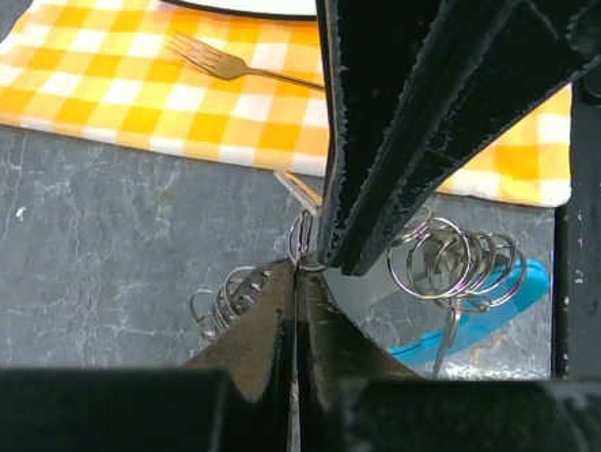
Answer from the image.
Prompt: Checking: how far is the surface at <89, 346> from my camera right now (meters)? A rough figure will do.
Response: 0.32 meters

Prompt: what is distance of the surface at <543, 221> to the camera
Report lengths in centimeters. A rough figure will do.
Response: 33 centimeters

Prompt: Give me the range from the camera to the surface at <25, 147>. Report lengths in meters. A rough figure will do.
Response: 0.40 meters

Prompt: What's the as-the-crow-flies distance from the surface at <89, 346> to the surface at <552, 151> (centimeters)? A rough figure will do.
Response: 31 centimeters

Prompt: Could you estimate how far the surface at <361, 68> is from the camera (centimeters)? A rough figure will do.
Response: 7 centimeters

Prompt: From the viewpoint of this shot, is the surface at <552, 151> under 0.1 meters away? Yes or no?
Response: no

